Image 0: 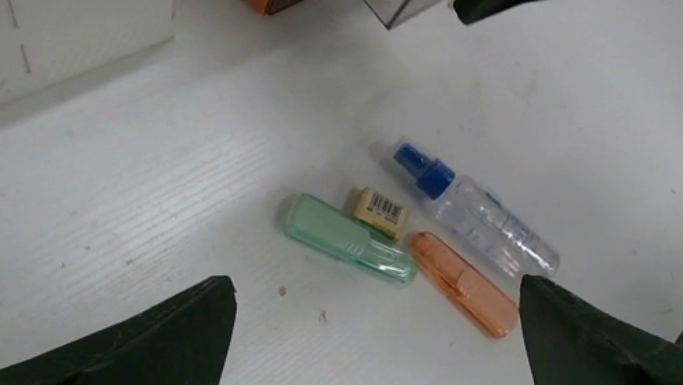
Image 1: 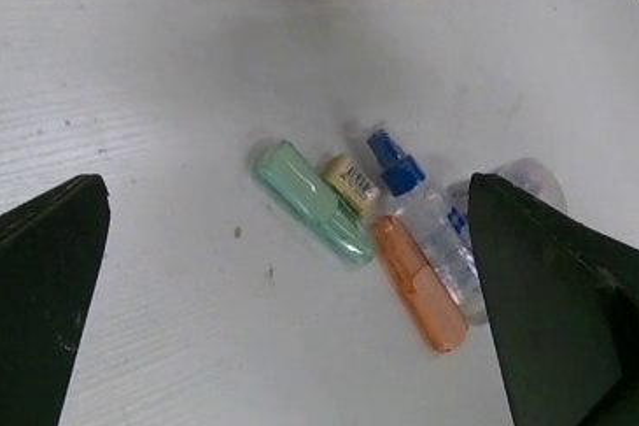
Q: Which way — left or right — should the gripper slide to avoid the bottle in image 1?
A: left
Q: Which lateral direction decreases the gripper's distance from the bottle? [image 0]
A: right
